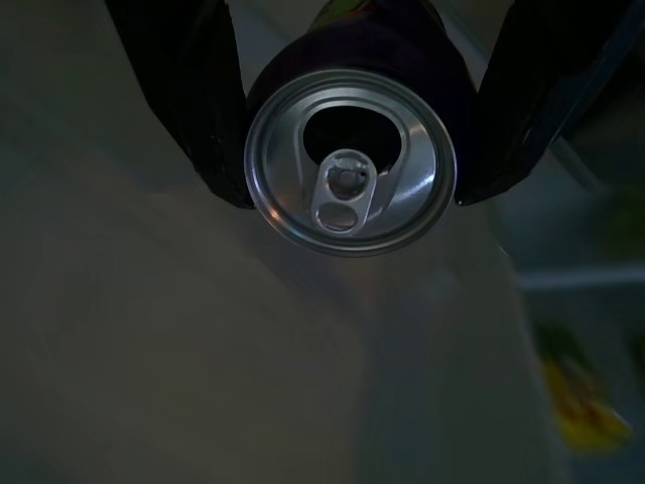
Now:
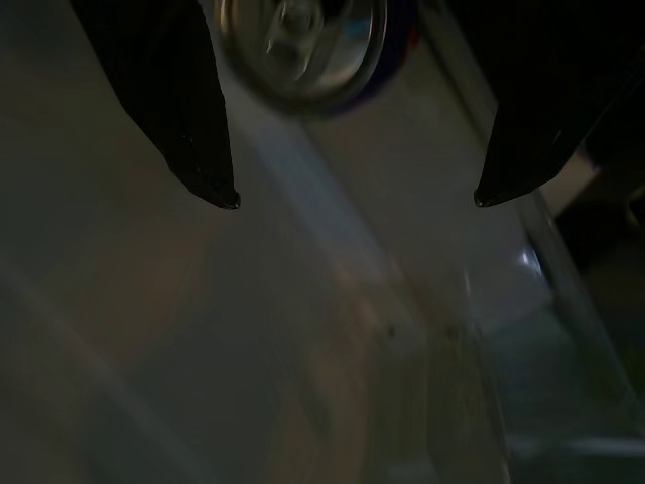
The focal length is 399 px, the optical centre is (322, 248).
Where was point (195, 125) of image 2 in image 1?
on the gripper
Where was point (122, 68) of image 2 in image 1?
on the gripper
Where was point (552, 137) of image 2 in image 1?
on the gripper
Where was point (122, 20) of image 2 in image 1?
on the gripper
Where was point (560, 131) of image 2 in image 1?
on the gripper
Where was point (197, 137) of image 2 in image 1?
on the gripper
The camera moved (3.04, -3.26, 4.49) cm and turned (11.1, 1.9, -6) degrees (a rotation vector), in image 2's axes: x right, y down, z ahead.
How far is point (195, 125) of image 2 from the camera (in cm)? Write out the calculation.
In image 1: it moves with the camera, so can't triangulate
Estimated depth ≈ 7.9 cm
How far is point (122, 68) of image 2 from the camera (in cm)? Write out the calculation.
In image 1: it moves with the camera, so can't triangulate
Estimated depth ≈ 6.5 cm
